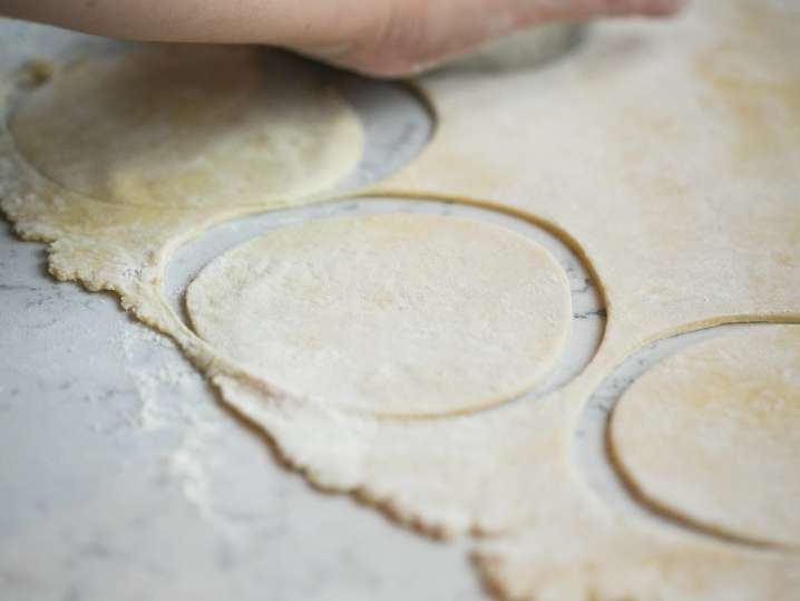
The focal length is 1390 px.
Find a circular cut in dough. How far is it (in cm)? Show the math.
Location: (388, 311)
Opposite edges: (187, 304), (568, 318)
Size in pixels = √((568 - 187)² + (318 - 304)²) = 381 px
Real size ≈ 9.8 cm
Distance from the camera = focal length × real size / size in pixels = 1390 × 9.8 / 381 = 35.8 cm
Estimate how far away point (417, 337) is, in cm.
34.8
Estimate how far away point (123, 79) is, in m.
0.453
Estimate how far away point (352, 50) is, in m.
0.425
